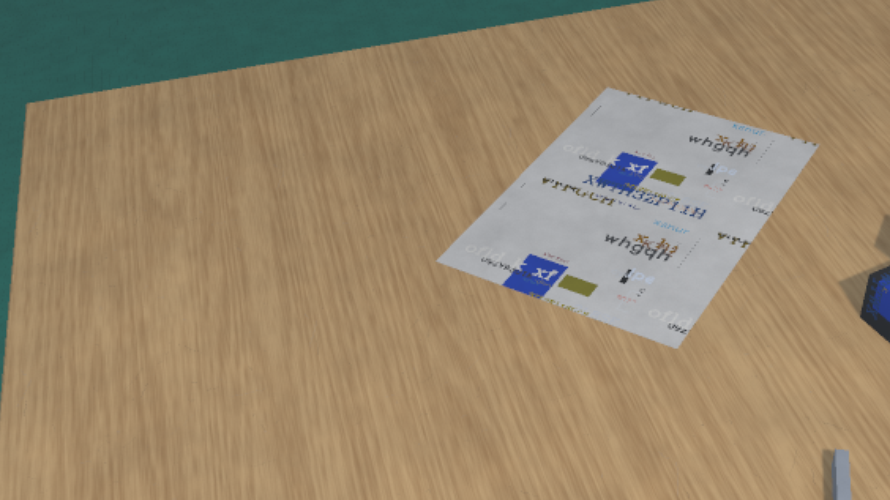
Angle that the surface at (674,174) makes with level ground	0 deg
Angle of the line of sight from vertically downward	51 deg
